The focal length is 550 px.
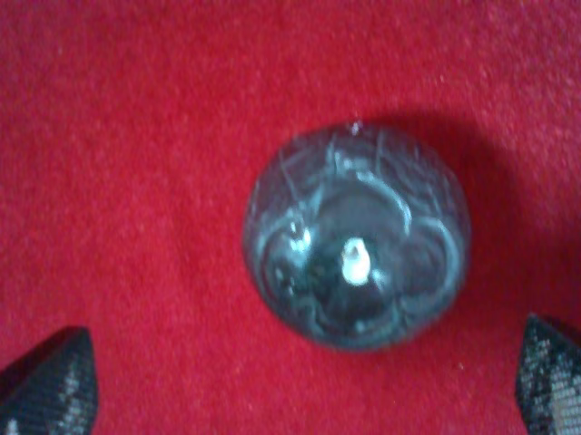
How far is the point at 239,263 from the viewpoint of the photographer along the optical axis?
19.1 cm

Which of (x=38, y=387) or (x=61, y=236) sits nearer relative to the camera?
(x=38, y=387)

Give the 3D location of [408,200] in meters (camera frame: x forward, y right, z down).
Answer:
(0.131, 0.027, -0.004)

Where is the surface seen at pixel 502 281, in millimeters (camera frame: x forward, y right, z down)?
(187, 71, 21)

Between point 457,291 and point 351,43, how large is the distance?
0.274 ft

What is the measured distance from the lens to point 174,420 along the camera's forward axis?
205 millimetres

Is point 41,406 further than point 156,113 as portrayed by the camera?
No

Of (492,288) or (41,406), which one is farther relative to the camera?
(492,288)

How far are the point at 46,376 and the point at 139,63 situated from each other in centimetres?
10.8

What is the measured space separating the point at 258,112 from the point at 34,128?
0.074m

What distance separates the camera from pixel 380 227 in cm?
12.8

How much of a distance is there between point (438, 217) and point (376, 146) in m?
0.023

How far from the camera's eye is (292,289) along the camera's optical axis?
0.134 m

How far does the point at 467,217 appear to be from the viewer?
14.3cm

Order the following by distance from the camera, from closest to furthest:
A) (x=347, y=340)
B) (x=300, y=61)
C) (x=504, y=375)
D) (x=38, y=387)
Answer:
(x=38, y=387), (x=347, y=340), (x=300, y=61), (x=504, y=375)

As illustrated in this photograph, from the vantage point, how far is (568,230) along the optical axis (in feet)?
0.598

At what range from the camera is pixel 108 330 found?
0.199m

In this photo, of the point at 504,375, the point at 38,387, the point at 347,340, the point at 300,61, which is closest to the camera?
the point at 38,387

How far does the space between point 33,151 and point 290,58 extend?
91 mm

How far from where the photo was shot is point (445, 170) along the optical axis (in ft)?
0.465

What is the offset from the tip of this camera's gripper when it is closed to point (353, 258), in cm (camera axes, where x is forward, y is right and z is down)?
(0.9, 1.2, -2.0)

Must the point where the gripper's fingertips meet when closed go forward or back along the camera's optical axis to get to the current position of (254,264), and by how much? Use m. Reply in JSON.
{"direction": "forward", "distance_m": 0.021}

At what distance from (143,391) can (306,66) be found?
12.9 centimetres

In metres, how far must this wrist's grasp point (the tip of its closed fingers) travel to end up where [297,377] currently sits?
0.084

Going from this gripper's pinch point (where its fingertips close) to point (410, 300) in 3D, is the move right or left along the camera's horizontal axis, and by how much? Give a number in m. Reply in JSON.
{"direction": "right", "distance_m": 0.026}

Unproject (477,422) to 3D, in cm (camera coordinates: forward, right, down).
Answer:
(20.0, 6.6, 7.3)

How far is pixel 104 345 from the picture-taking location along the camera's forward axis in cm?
20.0
